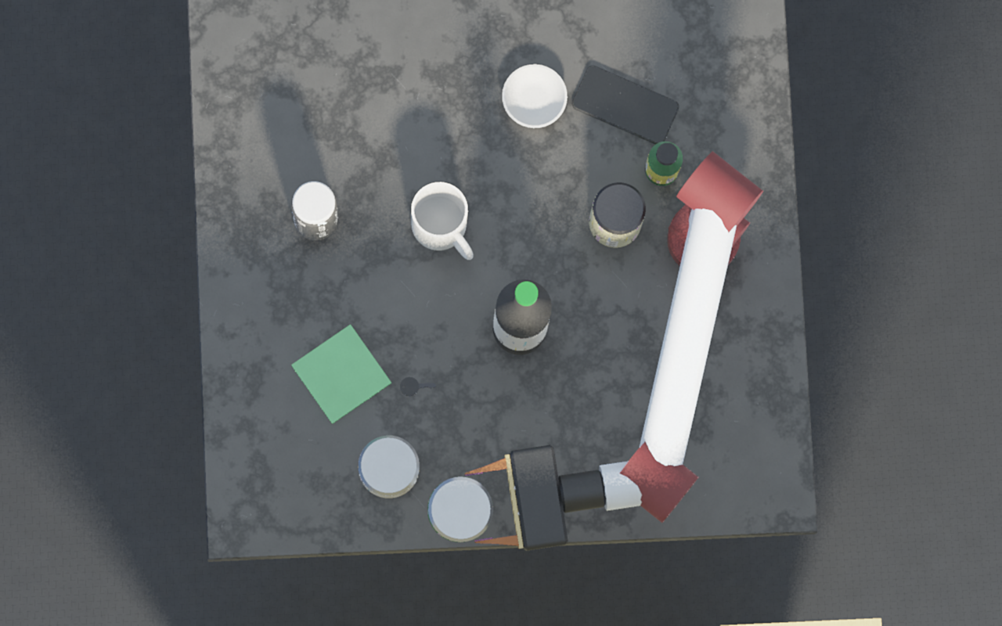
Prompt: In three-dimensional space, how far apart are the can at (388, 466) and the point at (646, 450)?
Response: 0.47m.

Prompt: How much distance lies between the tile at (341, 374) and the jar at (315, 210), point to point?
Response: 0.25m.

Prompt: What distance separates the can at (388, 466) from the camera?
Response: 5.27m.

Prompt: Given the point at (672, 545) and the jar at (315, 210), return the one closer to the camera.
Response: The jar at (315, 210).

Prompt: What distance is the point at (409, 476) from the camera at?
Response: 5.27m.

